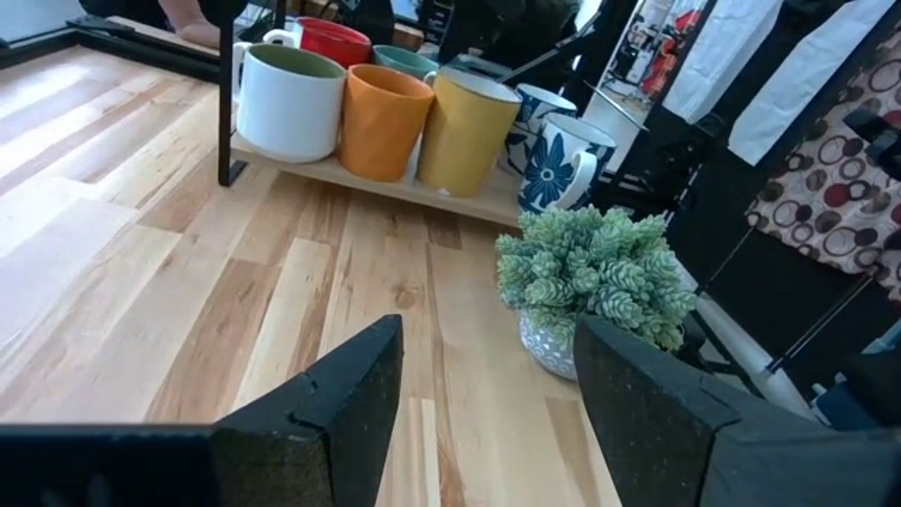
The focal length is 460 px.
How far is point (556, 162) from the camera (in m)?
0.486
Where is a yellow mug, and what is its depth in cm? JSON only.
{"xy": [476, 103], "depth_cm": 44.1}
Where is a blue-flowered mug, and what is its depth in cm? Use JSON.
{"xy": [573, 148], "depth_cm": 47.2}
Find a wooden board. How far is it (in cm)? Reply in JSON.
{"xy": [493, 206], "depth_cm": 52.8}
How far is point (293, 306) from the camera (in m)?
0.368
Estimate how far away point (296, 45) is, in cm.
51.3
